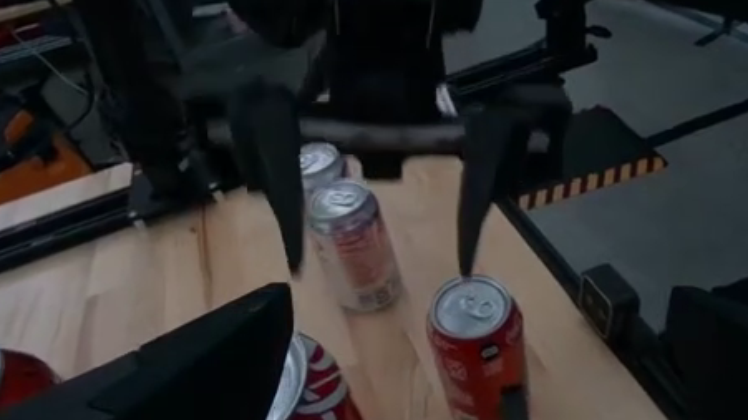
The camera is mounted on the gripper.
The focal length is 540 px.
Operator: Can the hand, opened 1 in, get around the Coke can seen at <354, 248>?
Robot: no
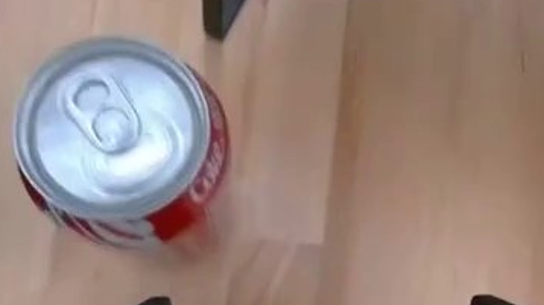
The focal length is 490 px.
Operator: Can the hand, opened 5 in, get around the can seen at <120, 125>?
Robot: yes
